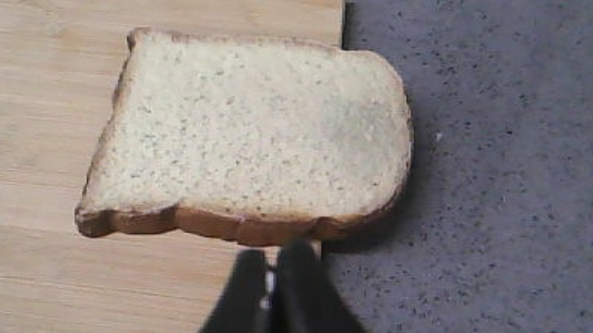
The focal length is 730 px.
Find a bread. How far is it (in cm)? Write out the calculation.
Position in the image: (245, 139)
Opposite edges: (104, 131), (411, 150)
Apparent size = √((411 − 104)² + (150 − 131)²) = 308 px
Real size ≈ 13.6 cm
Distance from the camera = focal length × real size / apparent size = 730 × 13.6 / 308 = 32.2 cm
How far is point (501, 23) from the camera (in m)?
0.419
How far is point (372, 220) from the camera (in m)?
0.303
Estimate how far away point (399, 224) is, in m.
0.335
